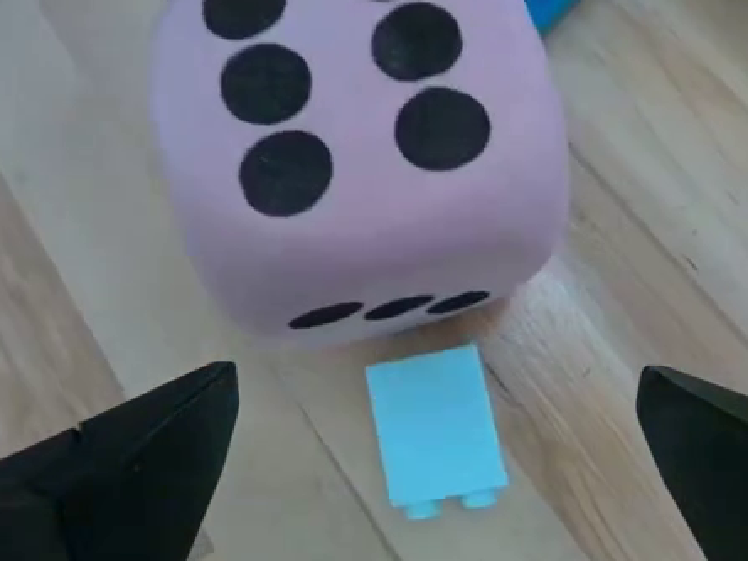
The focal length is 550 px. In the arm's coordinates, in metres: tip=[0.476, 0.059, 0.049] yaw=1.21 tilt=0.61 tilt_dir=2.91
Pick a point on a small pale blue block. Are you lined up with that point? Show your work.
Small pale blue block: pixel (440, 447)
Spot straight below the gripper: (445, 398)
Offset right in the image: about -0.002 m
Offset up in the image: about -0.012 m
Image right, in the arm's axes = (cos(yaw), sin(yaw)) = (cos(1.21), sin(1.21)) = (0.353, 0.936)
Image up, in the arm's axes = (-sin(yaw), cos(yaw)) = (-0.936, 0.353)
Move = offset right * image right + offset up * image up = -0.002 * (0.353, 0.936) + (-0.012) * (-0.936, 0.353) = (0.011, -0.006) m
Goal = tip + move = (0.476, 0.059) + (0.011, -0.006) = (0.487, 0.053) m
Length of the move = sqrt(0.011^2 + (-0.006)^2) = 0.013 m
Lined up (within 0.02 m)? 0.013 < 0.02, so yes
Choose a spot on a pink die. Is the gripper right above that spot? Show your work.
Pink die: pixel (357, 105)
Spot straight below the gripper: (445, 398)
Offset right in the image: about -0.016 m
Offset up in the image: about 0.050 m
Image right, in the arm's axes = (cos(yaw), sin(yaw)) = (cos(1.21), sin(1.21)) = (0.353, 0.936)
Image up, in the arm's axes = (-sin(yaw), cos(yaw)) = (-0.936, 0.353)
Move = offset right * image right + offset up * image up = -0.016 * (0.353, 0.936) + 0.050 * (-0.936, 0.353) = (-0.052, 0.003) m
Goal = tip + move = (0.476, 0.059) + (-0.052, 0.003) = (0.424, 0.062) m
Length of the move = sqrt((-0.052)^2 + 0.003^2) = 0.052 m
Lined up (within 0.02 m)? 0.052 >= 0.02, so no
